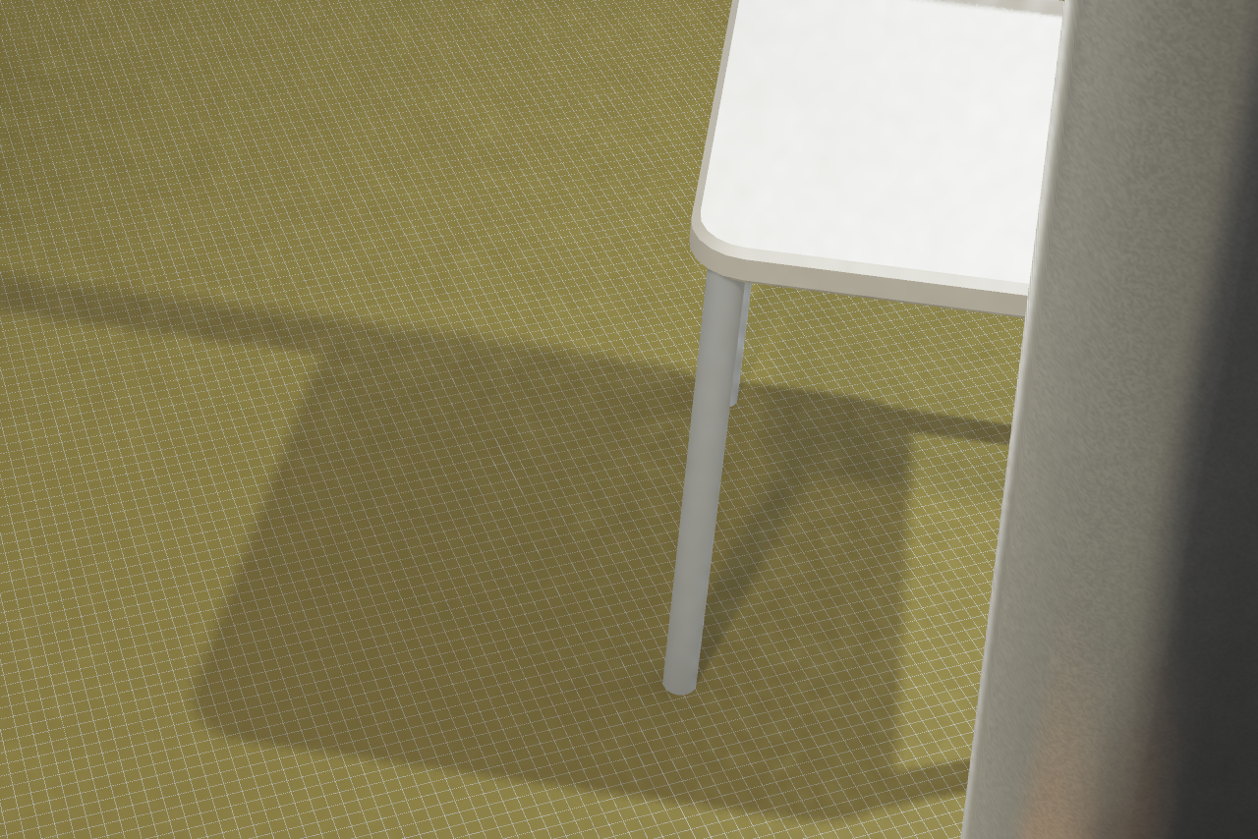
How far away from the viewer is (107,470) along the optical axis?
6.701ft

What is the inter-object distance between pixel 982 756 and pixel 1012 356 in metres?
1.90

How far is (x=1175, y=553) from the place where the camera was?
0.32 meters

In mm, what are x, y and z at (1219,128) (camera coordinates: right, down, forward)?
(73, -36, 278)

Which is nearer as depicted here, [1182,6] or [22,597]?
[1182,6]

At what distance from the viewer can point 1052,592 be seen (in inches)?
13.63

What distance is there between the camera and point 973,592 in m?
1.99

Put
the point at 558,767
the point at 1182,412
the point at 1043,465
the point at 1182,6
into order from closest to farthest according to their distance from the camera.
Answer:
the point at 1182,6
the point at 1182,412
the point at 1043,465
the point at 558,767

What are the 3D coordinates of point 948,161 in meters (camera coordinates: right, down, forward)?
(0.238, -0.192, 1.680)

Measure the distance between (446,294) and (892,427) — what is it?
1.545 feet

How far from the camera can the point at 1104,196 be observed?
11.80 inches

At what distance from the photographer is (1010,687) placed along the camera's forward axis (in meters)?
0.37

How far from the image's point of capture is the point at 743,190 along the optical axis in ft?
5.36

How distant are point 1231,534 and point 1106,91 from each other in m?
0.07

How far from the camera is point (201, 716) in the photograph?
1824 mm

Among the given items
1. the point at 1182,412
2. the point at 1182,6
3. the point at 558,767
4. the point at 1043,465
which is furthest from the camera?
the point at 558,767

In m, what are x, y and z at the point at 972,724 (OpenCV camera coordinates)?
(0.285, 0.253, 1.872)

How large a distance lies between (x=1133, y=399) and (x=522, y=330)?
76.25 inches

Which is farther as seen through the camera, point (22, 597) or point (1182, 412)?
point (22, 597)

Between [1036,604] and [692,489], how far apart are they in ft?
4.53

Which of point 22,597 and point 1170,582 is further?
point 22,597

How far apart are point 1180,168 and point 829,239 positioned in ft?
4.31

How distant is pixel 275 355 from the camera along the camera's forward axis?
2.18 meters
